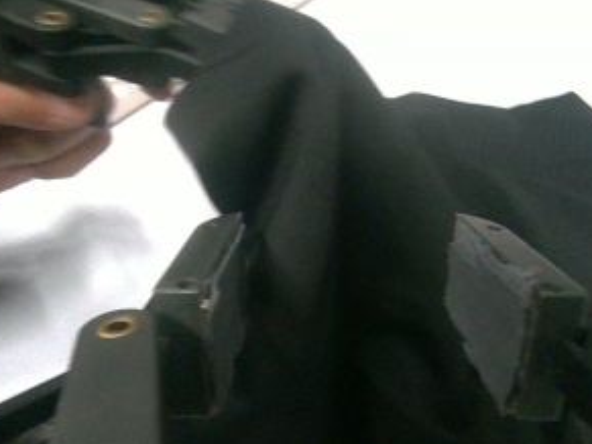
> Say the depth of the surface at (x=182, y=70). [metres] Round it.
0.13 m
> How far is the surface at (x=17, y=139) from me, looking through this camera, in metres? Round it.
0.17 m
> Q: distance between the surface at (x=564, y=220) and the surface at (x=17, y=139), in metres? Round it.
0.24 m
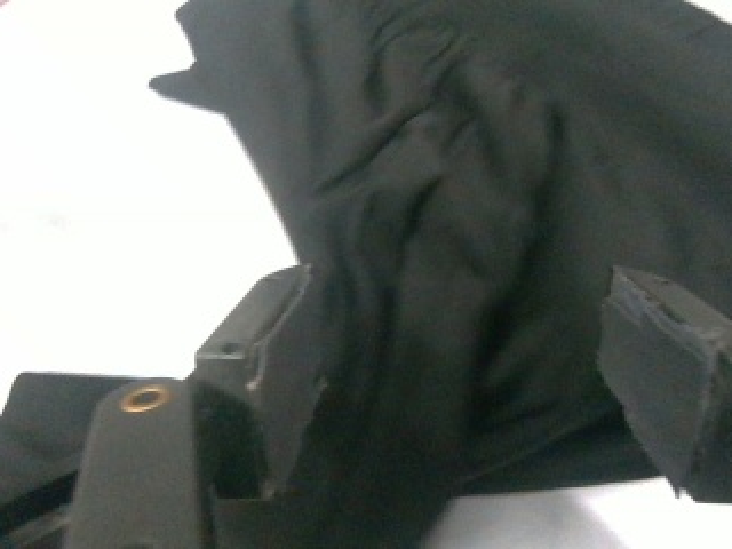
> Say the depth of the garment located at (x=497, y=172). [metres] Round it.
0.19 m
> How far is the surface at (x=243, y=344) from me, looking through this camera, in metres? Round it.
0.07 m
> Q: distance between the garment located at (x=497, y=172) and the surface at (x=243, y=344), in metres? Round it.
0.14 m
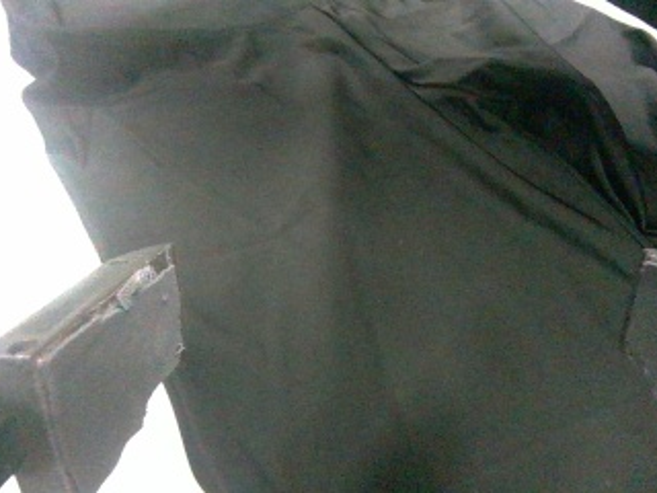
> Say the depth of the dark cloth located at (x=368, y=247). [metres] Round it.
0.18 m
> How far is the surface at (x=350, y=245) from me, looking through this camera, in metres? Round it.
0.18 m
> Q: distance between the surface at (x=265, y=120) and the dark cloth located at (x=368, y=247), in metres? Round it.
0.09 m
